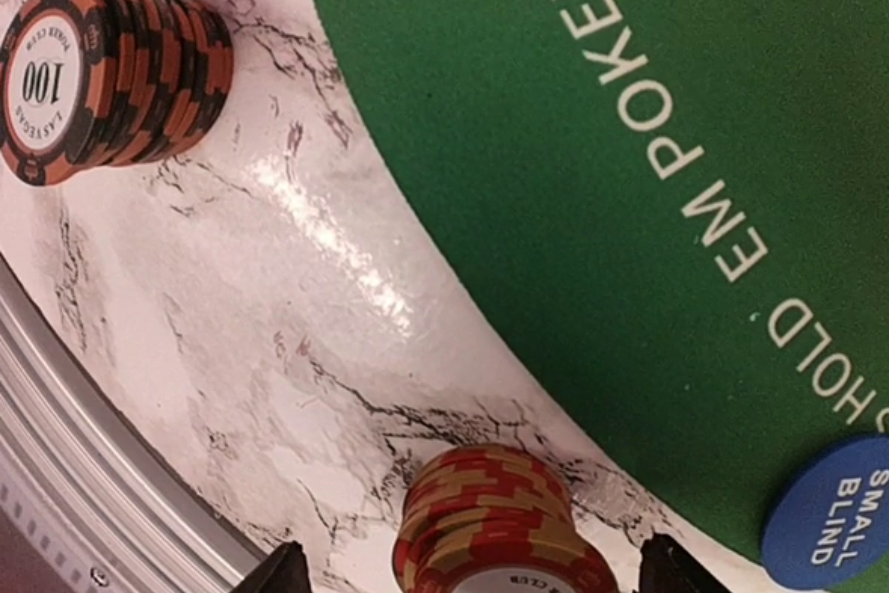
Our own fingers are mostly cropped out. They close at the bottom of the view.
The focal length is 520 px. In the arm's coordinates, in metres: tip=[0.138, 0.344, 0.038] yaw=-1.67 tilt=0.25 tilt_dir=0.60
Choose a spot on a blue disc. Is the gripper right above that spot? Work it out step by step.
Blue disc: at (847, 507)
Spot straight below the gripper: (476, 572)
Gap right in the image: about 0.090 m
Gap up in the image: about 0.000 m
Image right, in the arm's axes = (cos(yaw), sin(yaw)) = (cos(-1.67), sin(-1.67)) = (-0.099, -0.995)
Image up, in the arm's axes = (-sin(yaw), cos(yaw)) = (0.995, -0.099)
Move = gap right * image right + gap up * image up = 0.090 * (-0.099, -0.995) + 0.000 * (0.995, -0.099) = (-0.009, -0.090) m
Target = tip + move = (0.138, 0.344) + (-0.009, -0.090) = (0.129, 0.254) m
Length of the move = sqrt((-0.009)^2 + (-0.090)^2) = 0.090 m
Lined up (within 0.02 m)? 0.090 >= 0.02, so no
